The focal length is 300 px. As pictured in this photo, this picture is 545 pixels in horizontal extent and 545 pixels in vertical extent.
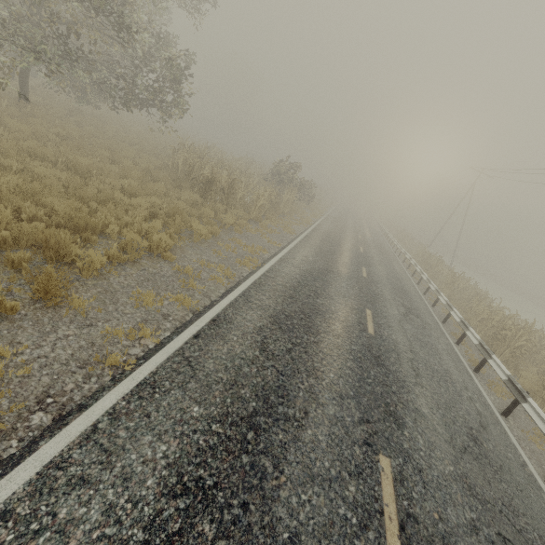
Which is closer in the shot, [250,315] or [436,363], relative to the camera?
[250,315]

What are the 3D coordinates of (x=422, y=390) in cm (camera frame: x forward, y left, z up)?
(673, -341, -268)

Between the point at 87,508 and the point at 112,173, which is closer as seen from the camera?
the point at 87,508

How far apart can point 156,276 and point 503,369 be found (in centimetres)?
964

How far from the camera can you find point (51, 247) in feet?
18.5

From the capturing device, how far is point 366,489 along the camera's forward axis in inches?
152

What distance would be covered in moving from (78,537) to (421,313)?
1292 centimetres

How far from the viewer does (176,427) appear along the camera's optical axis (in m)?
3.60

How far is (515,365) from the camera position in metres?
12.0

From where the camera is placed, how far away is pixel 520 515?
4.69 meters

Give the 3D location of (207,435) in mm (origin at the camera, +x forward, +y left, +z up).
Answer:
(3654, 781, -1961)

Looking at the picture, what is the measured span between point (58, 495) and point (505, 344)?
14207 mm

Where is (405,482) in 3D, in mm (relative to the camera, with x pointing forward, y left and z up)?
(4233, -1888, -2960)

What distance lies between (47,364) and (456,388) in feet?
28.7

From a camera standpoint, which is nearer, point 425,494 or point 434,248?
point 425,494

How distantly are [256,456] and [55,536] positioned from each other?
6.41 ft

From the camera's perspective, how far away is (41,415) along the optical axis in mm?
3286

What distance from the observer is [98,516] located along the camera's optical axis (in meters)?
2.62

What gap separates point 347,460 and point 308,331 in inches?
121

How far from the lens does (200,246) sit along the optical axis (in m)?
9.29

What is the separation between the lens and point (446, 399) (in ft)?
22.7

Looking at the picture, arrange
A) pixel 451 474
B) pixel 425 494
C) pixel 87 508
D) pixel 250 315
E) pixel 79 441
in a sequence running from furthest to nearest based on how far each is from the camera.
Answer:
1. pixel 250 315
2. pixel 451 474
3. pixel 425 494
4. pixel 79 441
5. pixel 87 508

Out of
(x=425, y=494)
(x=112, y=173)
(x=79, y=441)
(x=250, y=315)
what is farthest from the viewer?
(x=112, y=173)
